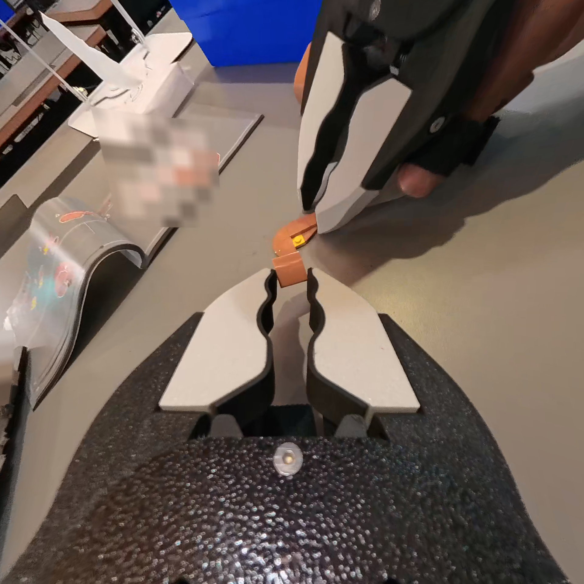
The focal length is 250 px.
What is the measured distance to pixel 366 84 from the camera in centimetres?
12.6

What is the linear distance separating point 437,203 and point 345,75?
9.2 centimetres

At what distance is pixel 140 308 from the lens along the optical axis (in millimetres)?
213

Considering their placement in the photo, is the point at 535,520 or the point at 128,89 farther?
the point at 128,89

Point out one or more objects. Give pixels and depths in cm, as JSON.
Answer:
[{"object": "small brown brick", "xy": [290, 271], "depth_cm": 13.4}, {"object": "open booklet", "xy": [72, 259], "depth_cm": 20.4}, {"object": "grey table", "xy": [442, 316], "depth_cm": 13.5}]

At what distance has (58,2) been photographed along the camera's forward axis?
138.2cm

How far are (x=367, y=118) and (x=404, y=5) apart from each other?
0.113 feet

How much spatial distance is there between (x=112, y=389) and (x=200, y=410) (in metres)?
0.179

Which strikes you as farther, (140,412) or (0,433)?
(0,433)

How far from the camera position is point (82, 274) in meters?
0.194

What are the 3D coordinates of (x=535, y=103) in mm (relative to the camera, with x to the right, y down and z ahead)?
(160, -124, 161)

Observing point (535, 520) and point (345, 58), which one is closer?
point (535, 520)

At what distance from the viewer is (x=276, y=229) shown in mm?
195

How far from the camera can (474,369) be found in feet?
0.400

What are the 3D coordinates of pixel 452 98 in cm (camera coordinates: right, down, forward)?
(5.8, -7.0, 8.8)

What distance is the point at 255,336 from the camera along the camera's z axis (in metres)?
0.083

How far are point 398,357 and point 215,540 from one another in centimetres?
6.2

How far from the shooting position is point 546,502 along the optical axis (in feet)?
0.323
